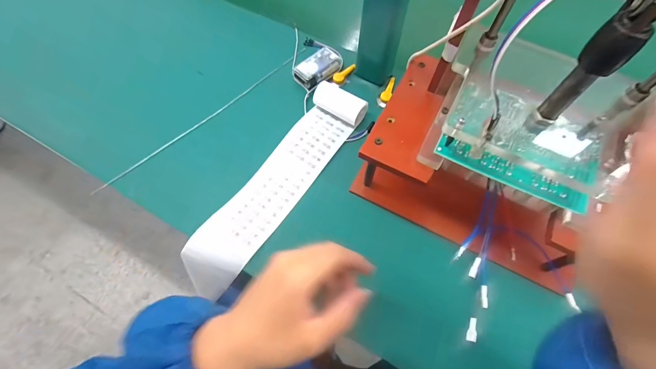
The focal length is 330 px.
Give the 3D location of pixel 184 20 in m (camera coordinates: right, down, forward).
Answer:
(-0.312, -0.355, 0.709)

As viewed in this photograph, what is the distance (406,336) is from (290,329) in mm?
153

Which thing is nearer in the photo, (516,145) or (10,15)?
(516,145)

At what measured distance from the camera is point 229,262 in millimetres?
355

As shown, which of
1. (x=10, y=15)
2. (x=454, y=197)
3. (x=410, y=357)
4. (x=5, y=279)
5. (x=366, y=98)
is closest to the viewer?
(x=410, y=357)

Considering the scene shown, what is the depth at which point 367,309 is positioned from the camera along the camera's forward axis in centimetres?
35.2

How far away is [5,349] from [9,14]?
0.936 m

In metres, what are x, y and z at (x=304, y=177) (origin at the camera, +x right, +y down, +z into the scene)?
(-0.029, -0.009, 0.403)

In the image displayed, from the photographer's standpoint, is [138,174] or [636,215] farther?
[138,174]

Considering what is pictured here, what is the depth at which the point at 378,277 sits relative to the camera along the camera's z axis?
0.364 meters

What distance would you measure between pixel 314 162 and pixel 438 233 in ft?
0.556

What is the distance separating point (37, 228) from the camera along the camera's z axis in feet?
3.778

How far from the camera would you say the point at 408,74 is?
355 mm

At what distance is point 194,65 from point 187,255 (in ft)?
1.916

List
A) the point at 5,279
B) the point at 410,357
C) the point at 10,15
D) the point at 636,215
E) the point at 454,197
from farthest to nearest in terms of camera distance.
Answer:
the point at 5,279 → the point at 10,15 → the point at 454,197 → the point at 410,357 → the point at 636,215

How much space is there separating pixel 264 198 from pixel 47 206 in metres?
1.247

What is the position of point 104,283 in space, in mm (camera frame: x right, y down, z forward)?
(-747, 329, 1089)

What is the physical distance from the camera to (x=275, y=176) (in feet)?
1.323

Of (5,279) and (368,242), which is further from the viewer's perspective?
(5,279)

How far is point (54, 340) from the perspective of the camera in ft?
3.256

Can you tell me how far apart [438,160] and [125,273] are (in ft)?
3.877

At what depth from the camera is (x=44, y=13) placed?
0.810m

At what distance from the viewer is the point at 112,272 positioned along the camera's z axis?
1.107 metres
